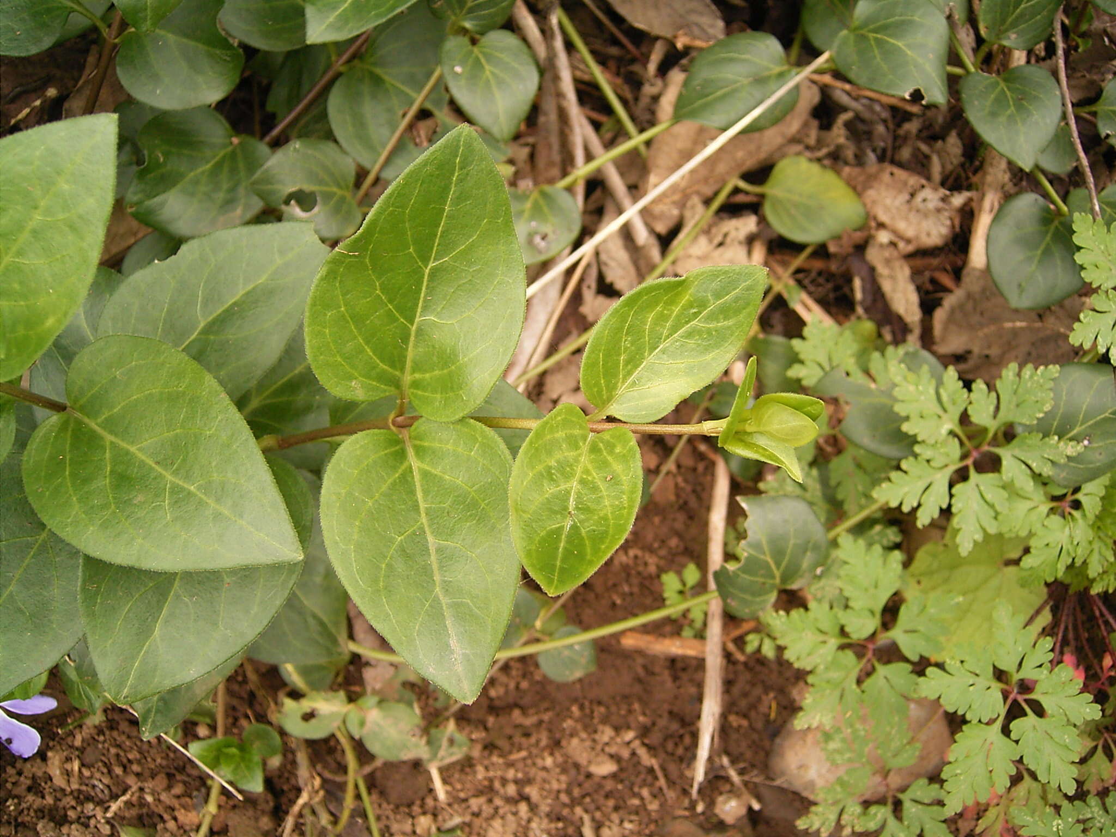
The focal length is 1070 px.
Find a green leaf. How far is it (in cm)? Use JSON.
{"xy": [424, 289], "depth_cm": 20.2}
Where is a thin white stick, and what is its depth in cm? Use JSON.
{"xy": [677, 175], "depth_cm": 30.0}
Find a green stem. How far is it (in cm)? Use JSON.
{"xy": [599, 77], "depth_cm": 33.5}
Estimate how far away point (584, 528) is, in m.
0.20
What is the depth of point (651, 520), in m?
0.34
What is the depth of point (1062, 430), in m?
0.29
